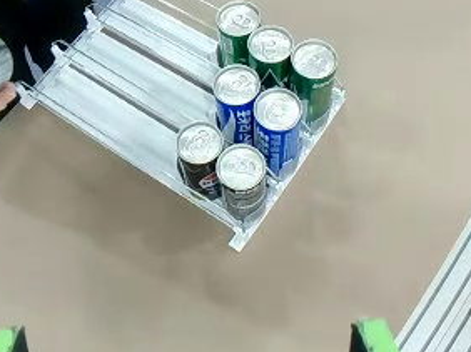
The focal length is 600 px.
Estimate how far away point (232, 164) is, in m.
0.62
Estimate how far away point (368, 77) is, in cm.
79.2
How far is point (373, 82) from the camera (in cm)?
78.8
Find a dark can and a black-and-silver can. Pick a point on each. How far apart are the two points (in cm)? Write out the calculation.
Dark can: pixel (201, 144), depth: about 64.1 cm
Black-and-silver can: pixel (243, 169), depth: about 62.2 cm
Offset in the image plane: about 5.0 cm
Depth offset = 64.1 - 62.2 = 1.9 cm
Distance = sqrt(offset in the image plane^2 + depth offset^2) = sqrt(5.0^2 + 1.9^2) = 5.3 cm
